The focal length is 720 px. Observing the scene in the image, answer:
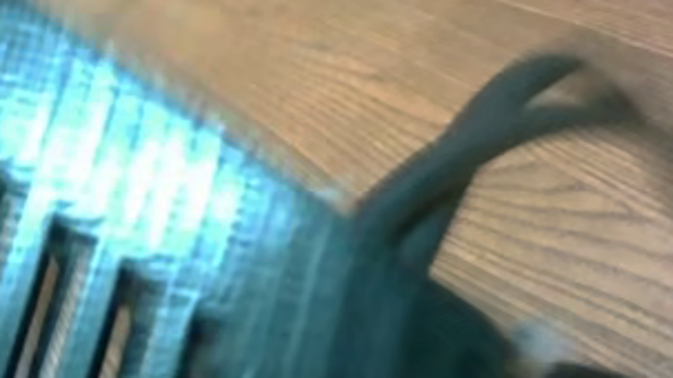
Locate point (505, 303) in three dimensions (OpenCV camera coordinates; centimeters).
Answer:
(9.1, 6.4, 41.6)

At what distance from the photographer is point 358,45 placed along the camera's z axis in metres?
0.586

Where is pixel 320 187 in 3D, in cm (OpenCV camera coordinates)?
(-1.3, 0.0, 52.4)

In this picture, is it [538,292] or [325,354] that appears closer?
[325,354]

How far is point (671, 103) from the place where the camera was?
437 mm

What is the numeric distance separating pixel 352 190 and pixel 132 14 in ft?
1.383

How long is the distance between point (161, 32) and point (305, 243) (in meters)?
0.747

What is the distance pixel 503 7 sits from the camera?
1.758 ft

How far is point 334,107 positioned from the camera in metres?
0.562

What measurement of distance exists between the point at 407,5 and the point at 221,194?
0.562 meters

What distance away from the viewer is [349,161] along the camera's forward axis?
526mm

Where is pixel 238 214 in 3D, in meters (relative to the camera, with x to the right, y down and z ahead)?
(-0.006, 0.002, 0.042)

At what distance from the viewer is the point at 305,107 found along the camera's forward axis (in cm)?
57.7

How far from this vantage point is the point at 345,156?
53.1 centimetres

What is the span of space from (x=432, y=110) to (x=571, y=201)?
0.124 metres

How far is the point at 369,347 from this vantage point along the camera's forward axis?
0.042 m

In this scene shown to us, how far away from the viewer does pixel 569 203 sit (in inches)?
17.00

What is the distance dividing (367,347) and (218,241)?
0.011 m

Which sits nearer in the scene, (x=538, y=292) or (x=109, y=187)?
(x=109, y=187)

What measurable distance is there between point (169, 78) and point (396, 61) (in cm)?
24.5

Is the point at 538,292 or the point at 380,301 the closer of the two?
the point at 380,301
